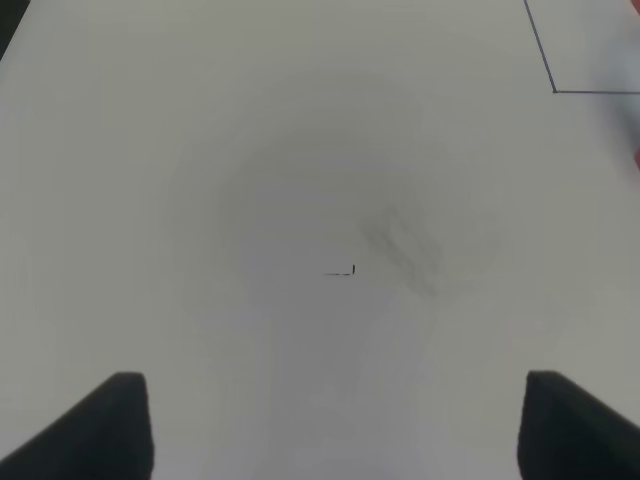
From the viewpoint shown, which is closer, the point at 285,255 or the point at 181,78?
the point at 285,255

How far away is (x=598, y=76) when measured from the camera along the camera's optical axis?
51.5 centimetres

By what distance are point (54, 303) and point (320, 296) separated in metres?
0.171

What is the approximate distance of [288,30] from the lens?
551 millimetres

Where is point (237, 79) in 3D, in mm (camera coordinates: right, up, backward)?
(-69, 133, -516)

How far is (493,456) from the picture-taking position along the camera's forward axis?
34.2 centimetres

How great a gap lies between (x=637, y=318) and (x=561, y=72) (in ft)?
0.755

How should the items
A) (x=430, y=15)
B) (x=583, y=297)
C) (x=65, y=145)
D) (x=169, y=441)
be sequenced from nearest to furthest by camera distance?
(x=169, y=441) < (x=583, y=297) < (x=65, y=145) < (x=430, y=15)

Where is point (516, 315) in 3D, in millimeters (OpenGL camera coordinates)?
(126, -50, -391)

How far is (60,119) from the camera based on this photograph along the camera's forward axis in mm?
488

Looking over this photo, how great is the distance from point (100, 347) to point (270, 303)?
0.351ft

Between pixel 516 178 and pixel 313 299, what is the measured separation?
0.182 meters

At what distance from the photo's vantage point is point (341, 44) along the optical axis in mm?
540

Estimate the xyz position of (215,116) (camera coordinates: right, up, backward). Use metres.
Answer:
(-0.083, 0.097, -0.490)

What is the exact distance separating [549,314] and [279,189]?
20.4cm

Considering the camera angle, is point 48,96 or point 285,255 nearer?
point 285,255

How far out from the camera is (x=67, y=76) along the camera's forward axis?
51.7 cm

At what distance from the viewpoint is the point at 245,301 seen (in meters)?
0.395

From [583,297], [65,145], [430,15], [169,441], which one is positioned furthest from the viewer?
[430,15]

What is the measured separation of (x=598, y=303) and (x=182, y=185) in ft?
0.975

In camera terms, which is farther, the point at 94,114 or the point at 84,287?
the point at 94,114

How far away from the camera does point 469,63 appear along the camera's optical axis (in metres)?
0.526

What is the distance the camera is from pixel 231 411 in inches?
13.98
